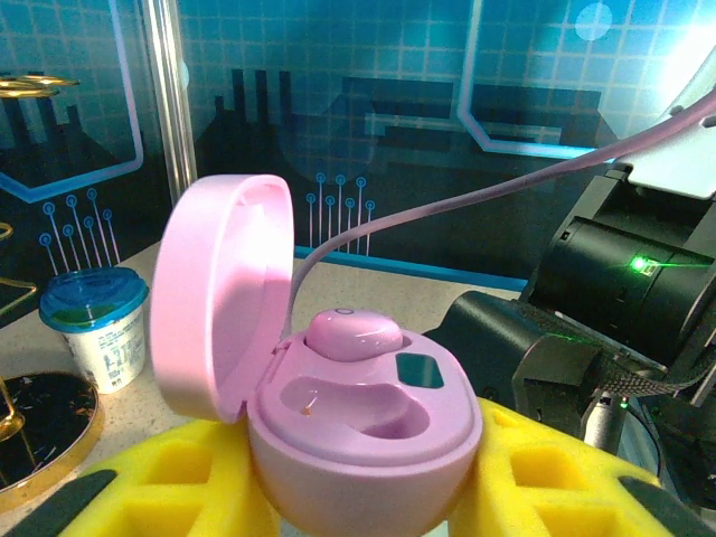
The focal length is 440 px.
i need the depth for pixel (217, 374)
0.071 m

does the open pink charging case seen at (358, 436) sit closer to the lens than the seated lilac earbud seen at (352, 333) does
yes

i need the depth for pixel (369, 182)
0.741 m

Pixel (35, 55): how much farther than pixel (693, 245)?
0.369 m

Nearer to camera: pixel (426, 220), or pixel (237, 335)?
pixel (237, 335)

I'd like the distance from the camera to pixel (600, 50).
0.581 m

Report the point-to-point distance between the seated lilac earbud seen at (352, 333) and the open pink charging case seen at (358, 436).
0.029 m

